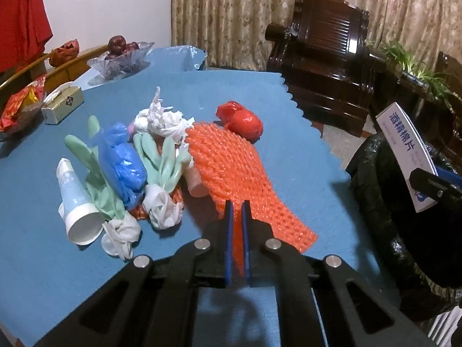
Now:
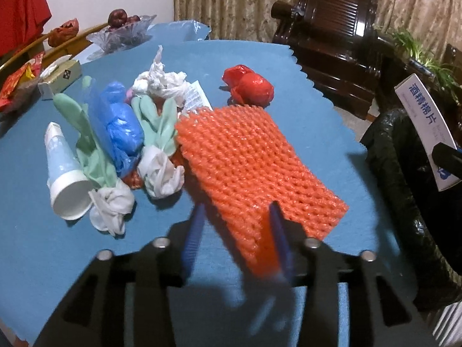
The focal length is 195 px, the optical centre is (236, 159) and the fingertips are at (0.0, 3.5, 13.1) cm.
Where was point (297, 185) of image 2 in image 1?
[275, 214]
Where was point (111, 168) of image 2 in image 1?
[120, 203]
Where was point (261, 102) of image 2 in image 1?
[251, 138]
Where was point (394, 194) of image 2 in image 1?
[374, 219]
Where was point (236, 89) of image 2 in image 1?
[228, 126]
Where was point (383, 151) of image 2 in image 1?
[365, 178]
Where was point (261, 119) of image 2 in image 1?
[248, 155]
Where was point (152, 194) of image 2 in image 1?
[155, 225]
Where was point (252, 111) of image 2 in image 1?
[241, 147]
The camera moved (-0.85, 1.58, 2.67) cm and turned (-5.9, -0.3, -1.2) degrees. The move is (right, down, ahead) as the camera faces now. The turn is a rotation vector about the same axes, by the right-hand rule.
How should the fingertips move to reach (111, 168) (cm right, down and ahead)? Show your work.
Match in image 1: (120, 203)
Lens distortion: too large to triangulate
Depth by eye ≈ 14.0 cm
Right of the camera ≈ -10.6 cm
Down from the camera ≈ 0.7 cm
Offset = (right, down, depth) - fingertips = (-10.6, 0.7, 14.0) - (0.0, 3.5, 13.1) = (-10.6, -2.8, 0.9) cm
Is that point where the fingertips would close? no
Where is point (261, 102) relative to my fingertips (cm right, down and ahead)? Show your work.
Match in image 1: (251, 138)
Lens distortion: too large to triangulate
Depth by eye ≈ 24.5 cm
Right of the camera ≈ 3.2 cm
Down from the camera ≈ -7.4 cm
Offset = (right, down, depth) - fingertips = (3.2, -7.4, 24.5) - (0.0, 3.5, 13.1) = (3.2, -10.9, 11.4) cm
Is that point where the fingertips would close? no
